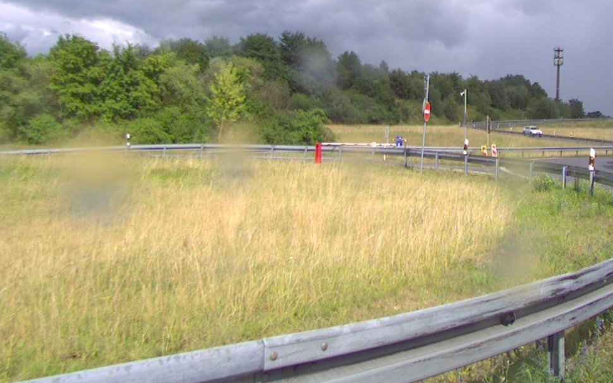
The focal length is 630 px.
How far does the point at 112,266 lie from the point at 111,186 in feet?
50.1

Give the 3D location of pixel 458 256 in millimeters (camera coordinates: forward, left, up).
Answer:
(8602, -2135, -875)

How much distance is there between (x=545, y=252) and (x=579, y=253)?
1.98 feet

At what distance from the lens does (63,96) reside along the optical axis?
51.3 meters

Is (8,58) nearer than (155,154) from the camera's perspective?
No

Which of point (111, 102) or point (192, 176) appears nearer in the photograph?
point (192, 176)

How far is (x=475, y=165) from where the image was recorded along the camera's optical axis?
27.7 m

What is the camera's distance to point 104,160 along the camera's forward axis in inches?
1254

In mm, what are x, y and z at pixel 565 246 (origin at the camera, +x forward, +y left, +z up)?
(9339, -4013, -829)

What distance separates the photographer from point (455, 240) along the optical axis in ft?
32.0

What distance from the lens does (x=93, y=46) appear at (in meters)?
52.8

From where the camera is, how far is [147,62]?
177 feet

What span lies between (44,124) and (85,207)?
3553cm

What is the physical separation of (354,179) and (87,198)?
28.3 feet

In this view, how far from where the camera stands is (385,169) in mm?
25475

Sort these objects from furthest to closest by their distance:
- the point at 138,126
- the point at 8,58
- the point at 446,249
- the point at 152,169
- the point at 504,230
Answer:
the point at 8,58
the point at 138,126
the point at 152,169
the point at 504,230
the point at 446,249

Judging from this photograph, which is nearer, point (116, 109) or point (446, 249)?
point (446, 249)

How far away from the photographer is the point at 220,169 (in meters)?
27.7

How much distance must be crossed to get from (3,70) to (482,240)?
5174 cm

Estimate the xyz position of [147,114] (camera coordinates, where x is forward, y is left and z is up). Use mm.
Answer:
(52490, 12652, 6053)

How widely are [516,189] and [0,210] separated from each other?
14644 millimetres

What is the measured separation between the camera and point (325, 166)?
81.8 ft

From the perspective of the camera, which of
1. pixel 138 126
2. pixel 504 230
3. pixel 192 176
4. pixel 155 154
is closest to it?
pixel 504 230
